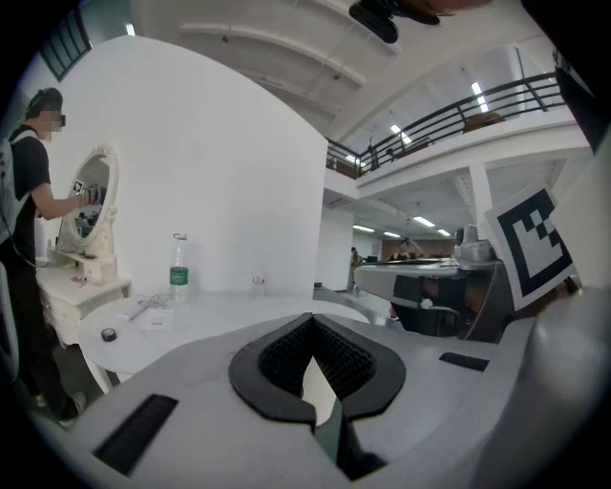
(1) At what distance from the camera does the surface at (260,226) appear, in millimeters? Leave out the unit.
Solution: 877
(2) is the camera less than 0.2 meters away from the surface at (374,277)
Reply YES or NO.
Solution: YES
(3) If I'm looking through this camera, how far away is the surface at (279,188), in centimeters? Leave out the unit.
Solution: 92.3
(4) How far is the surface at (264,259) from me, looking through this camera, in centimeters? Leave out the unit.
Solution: 89.7
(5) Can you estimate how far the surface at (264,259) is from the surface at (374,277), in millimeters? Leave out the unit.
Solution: 841
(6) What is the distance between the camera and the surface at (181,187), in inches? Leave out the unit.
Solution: 25.7
